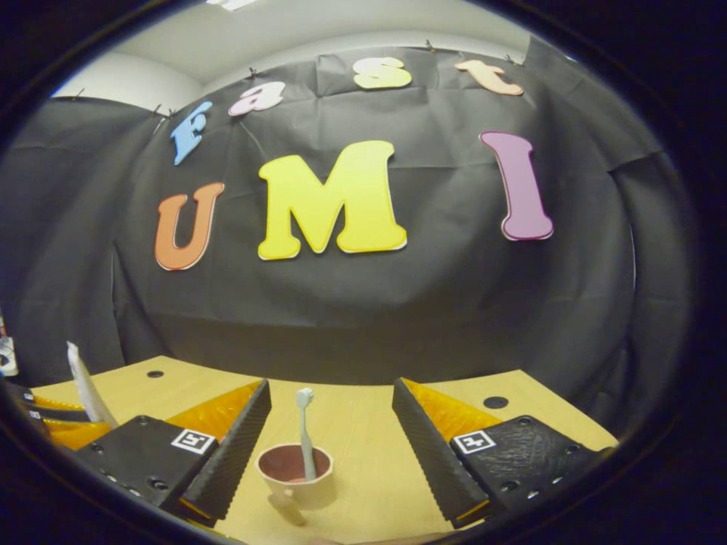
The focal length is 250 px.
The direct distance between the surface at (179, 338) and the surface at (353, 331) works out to 54.5 cm.
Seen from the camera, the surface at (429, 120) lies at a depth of 50.5 cm.
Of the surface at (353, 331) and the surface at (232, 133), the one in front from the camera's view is the surface at (353, 331).
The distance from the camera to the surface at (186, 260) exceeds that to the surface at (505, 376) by 9.9 cm.
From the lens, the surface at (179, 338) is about 56.0 cm away.
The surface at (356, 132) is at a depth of 53.6 cm.
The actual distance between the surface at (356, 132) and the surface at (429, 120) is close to 20.1 cm.
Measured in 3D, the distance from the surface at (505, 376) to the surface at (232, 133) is 114.4 cm.
